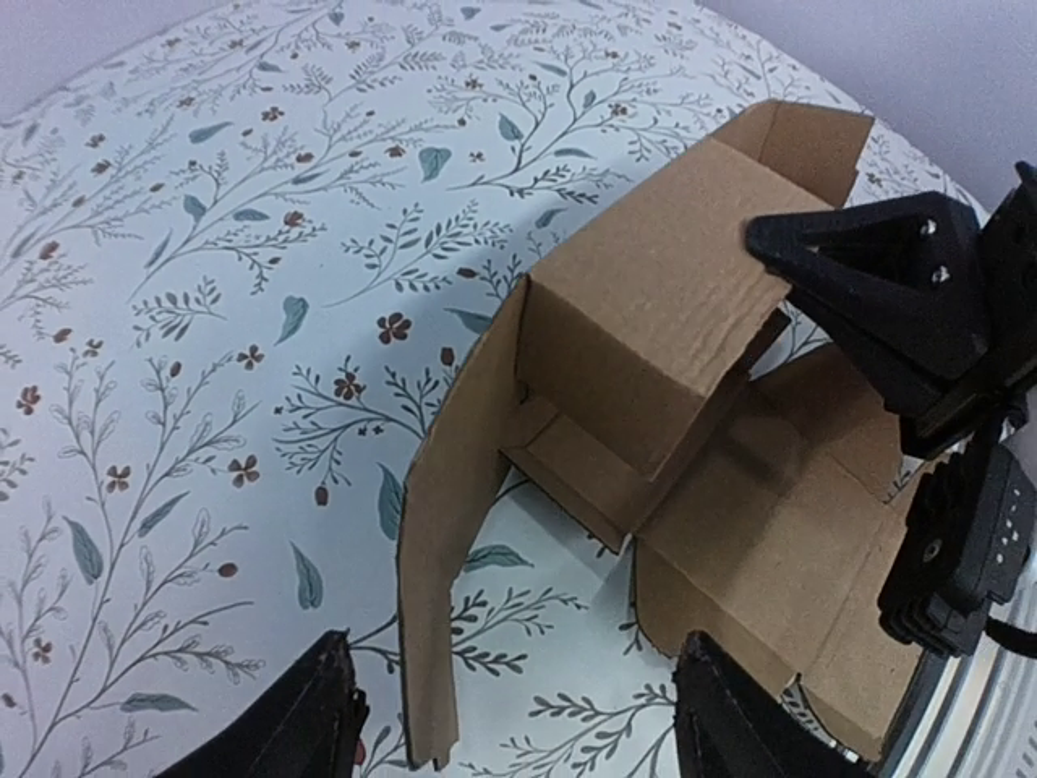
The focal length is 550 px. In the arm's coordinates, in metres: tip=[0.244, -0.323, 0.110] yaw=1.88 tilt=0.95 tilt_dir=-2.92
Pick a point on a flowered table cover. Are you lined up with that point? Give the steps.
Flowered table cover: pixel (276, 214)
Where the gripper would land if lowered straight down: (475, 665)
Offset right in the picture: about -0.120 m
Offset up in the picture: about 0.216 m
Picture right, in the arm's axes = (cos(yaw), sin(yaw)) = (cos(1.88), sin(1.88)) = (-0.304, 0.953)
Picture up, in the arm's axes = (-sin(yaw), cos(yaw)) = (-0.953, -0.304)
Move = offset right * picture right + offset up * picture up = -0.120 * (-0.304, 0.953) + 0.216 * (-0.953, -0.304) = (-0.169, -0.180) m
Goal = tip + move = (0.244, -0.323) + (-0.169, -0.180) = (0.075, -0.503) m
Length of the move = sqrt((-0.169)^2 + (-0.180)^2) = 0.247 m
Lined up (within 0.02 m)? 0.247 >= 0.02, so no
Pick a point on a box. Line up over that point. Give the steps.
Box: pixel (603, 381)
Where the gripper would land if lowered straight down: (475, 665)
Offset right in the picture: about 0.027 m
Offset up in the picture: about 0.073 m
Picture right, in the arm's axes = (cos(yaw), sin(yaw)) = (cos(1.88), sin(1.88)) = (-0.304, 0.953)
Picture up, in the arm's axes = (-sin(yaw), cos(yaw)) = (-0.953, -0.304)
Move = offset right * picture right + offset up * picture up = 0.027 * (-0.304, 0.953) + 0.073 * (-0.953, -0.304) = (-0.078, 0.004) m
Goal = tip + move = (0.244, -0.323) + (-0.078, 0.004) = (0.166, -0.319) m
Length of the move = sqrt((-0.078)^2 + 0.004^2) = 0.078 m
Lined up before moving (within 0.02 m)? 0.078 >= 0.02, so no
